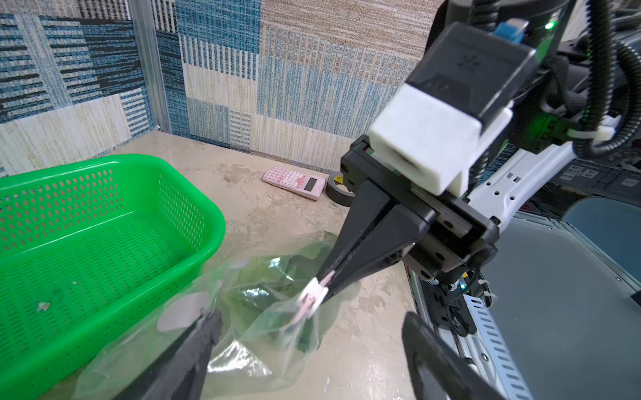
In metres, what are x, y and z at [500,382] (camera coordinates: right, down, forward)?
(0.262, 0.242, 0.308)

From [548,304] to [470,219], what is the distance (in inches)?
19.84

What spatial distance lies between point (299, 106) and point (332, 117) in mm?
93

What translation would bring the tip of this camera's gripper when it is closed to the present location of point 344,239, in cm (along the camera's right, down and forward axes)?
(2.2, -2.3, 5.1)

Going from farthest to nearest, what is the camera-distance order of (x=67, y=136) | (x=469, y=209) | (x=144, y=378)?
(x=67, y=136) > (x=469, y=209) > (x=144, y=378)

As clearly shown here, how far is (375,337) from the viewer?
0.323m

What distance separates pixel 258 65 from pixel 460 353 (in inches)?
26.98

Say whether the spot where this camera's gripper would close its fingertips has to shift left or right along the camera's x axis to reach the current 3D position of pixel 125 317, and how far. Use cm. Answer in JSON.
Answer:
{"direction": "left", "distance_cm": 19.1}

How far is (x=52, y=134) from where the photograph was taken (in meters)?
0.440

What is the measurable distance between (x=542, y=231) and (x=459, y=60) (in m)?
0.830

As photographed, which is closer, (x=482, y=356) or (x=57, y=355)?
(x=57, y=355)

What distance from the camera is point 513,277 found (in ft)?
1.537

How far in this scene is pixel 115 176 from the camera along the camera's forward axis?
0.374 metres

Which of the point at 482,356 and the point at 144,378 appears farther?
the point at 482,356

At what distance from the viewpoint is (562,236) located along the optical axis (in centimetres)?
62.8

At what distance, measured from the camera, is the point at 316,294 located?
131 mm

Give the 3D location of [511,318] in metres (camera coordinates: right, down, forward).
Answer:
(0.355, 0.205, 0.393)

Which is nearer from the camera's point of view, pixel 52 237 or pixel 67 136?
pixel 52 237

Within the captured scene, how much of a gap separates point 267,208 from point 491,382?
44.0 centimetres

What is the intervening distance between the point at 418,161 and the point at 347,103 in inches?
21.92

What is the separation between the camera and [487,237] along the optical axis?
0.134m

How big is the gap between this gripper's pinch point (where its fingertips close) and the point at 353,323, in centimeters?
27.7

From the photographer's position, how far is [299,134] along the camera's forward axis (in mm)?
657

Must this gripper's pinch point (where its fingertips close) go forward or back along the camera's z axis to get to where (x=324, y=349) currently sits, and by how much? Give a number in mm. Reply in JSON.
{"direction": "forward", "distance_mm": 202}

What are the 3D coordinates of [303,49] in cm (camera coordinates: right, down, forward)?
(-1.6, -32.9, 54.3)

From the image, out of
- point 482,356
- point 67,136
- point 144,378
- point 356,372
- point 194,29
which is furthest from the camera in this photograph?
point 194,29

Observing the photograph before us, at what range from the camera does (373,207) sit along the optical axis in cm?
14.7
